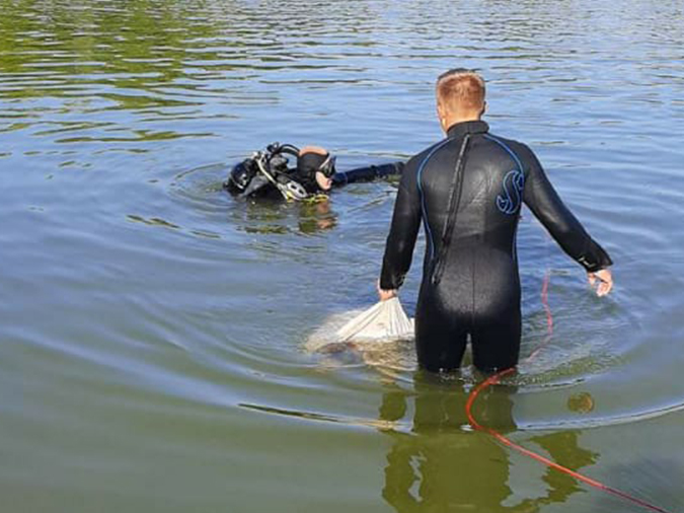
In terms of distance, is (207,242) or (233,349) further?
(207,242)

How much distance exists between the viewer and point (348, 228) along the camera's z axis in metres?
9.35

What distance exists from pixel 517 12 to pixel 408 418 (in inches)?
718

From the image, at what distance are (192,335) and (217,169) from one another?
14.6ft

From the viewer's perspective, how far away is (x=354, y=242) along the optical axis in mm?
9004

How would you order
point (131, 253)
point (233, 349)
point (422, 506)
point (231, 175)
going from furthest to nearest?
point (231, 175)
point (131, 253)
point (233, 349)
point (422, 506)

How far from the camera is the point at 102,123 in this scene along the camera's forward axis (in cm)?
1272

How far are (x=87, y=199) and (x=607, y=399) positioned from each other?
18.7 feet

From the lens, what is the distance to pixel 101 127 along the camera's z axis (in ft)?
41.0

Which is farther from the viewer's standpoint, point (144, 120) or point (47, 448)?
point (144, 120)

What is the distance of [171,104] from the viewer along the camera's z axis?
13.9 m

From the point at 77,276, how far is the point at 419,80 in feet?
29.6

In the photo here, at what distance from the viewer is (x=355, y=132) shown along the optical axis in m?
12.8

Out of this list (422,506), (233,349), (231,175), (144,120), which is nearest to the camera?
(422,506)

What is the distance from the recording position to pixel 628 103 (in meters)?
13.9

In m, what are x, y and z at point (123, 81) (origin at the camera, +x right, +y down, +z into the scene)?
(-3.45, -2.75, 15.43)

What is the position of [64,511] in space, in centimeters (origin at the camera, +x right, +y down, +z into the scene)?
(-132, 121, 474)

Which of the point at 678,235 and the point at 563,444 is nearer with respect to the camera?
the point at 563,444

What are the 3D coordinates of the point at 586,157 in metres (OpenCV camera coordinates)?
(2.78, -1.13, 11.36)

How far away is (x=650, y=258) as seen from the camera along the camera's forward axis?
8362mm

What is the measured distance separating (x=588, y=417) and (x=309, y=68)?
1170cm

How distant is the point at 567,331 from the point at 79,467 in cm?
358

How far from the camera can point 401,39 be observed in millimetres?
19376
